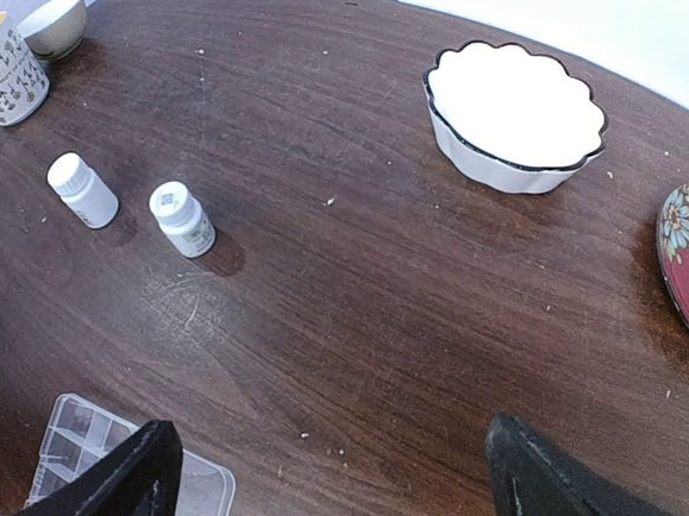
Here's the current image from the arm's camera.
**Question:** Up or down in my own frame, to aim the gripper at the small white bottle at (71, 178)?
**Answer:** In the end effector's frame, the vertical direction toward the small white bottle at (71, 178) is up.

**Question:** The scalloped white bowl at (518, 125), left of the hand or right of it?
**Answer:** Right, judging by the image.

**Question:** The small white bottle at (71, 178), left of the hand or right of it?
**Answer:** Left, judging by the image.

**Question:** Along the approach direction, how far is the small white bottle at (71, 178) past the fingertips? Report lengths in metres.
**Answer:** Roughly 0.171 metres ahead of the tips.

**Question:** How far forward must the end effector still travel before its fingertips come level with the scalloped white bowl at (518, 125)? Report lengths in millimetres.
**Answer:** The scalloped white bowl at (518, 125) is 234 millimetres ahead.

